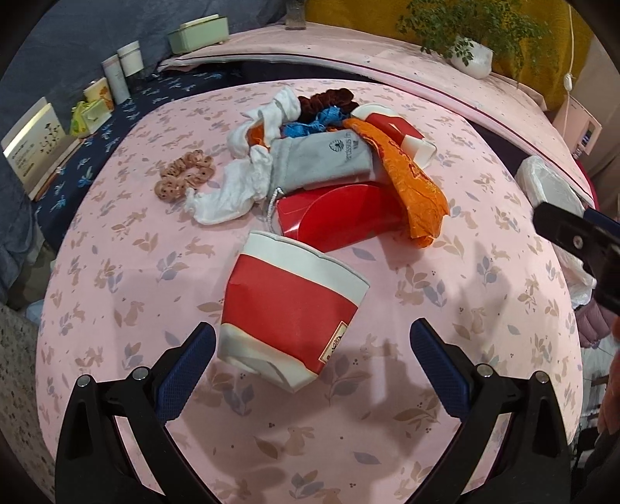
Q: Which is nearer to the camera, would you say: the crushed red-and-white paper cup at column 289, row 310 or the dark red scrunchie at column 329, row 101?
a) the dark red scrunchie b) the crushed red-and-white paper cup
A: b)
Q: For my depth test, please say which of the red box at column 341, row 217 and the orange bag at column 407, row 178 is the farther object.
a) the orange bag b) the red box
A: b)
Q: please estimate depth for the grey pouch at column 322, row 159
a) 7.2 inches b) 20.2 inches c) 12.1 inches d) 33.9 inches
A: a)
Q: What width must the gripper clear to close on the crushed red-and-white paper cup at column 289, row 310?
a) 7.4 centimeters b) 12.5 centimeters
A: a)
